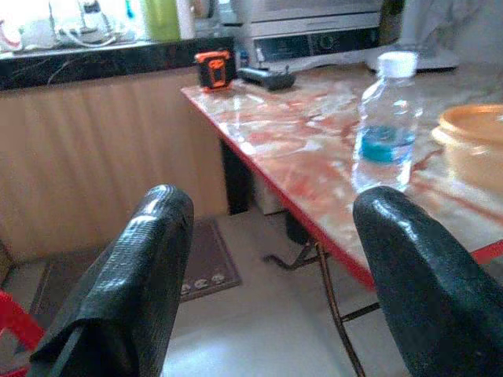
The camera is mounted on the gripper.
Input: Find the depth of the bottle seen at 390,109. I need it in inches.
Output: 11.6 in
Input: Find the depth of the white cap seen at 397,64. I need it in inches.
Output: 11.3 in
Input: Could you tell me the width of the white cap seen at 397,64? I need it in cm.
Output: 3.3 cm
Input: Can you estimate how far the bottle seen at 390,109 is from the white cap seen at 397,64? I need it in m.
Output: 0.040 m
